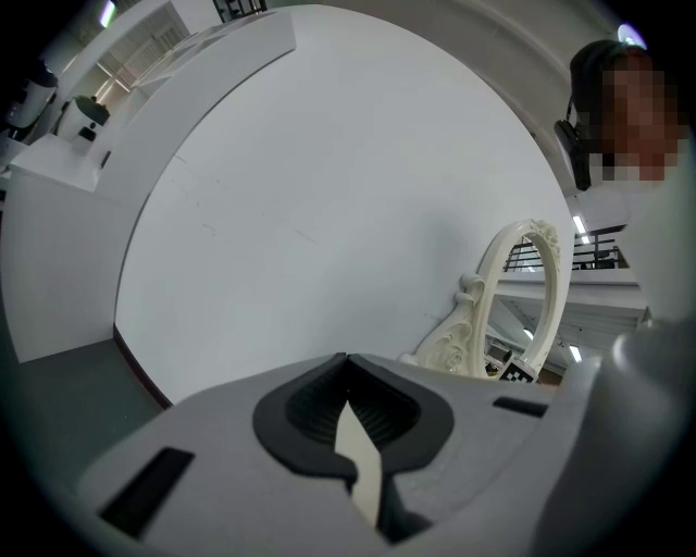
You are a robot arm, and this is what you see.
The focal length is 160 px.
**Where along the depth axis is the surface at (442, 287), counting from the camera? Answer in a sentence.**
Seen from the camera, the surface at (442, 287) lies at a depth of 43.1 cm.

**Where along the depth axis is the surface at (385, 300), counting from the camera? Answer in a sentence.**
Seen from the camera, the surface at (385, 300) lies at a depth of 42.2 cm.

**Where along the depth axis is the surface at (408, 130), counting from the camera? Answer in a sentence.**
Seen from the camera, the surface at (408, 130) lies at a depth of 43.2 cm.

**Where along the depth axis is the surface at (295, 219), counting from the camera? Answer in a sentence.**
Seen from the camera, the surface at (295, 219) lies at a depth of 41.4 cm.

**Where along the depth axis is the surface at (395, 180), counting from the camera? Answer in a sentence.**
Seen from the camera, the surface at (395, 180) lies at a depth of 42.7 cm.

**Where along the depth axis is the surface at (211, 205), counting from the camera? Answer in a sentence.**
Seen from the camera, the surface at (211, 205) lies at a depth of 40.2 cm.

